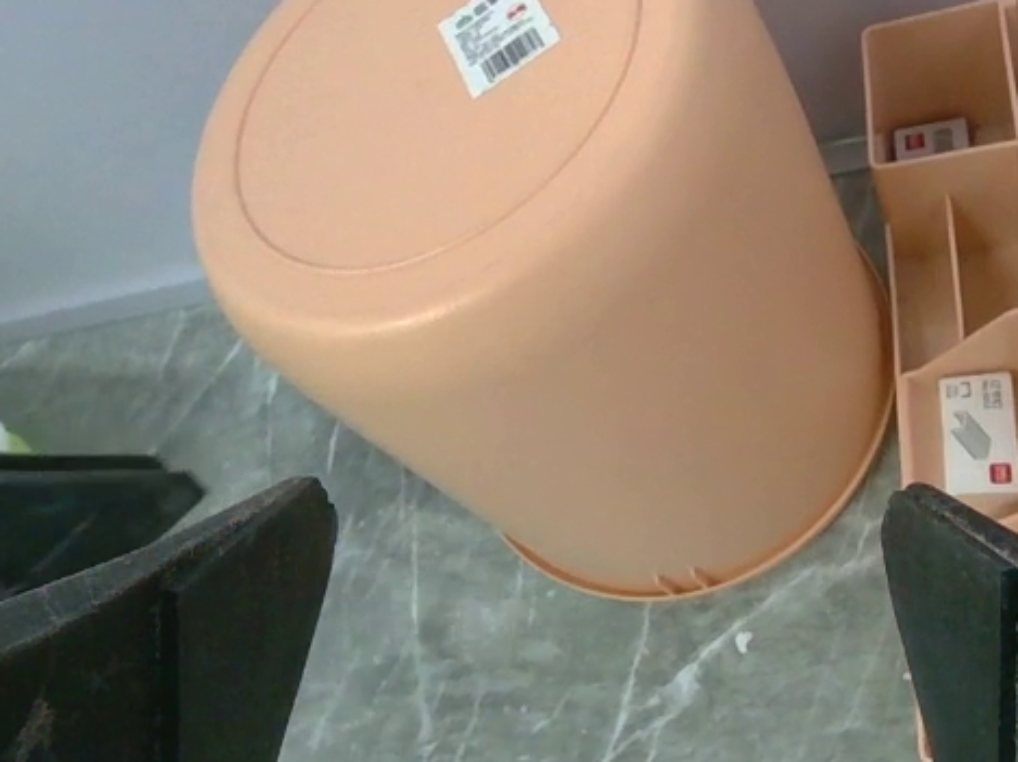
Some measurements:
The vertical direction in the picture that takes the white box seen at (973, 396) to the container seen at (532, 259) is up.
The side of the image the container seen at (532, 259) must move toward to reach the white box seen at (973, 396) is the right.
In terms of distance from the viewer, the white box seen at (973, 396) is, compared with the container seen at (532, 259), farther.
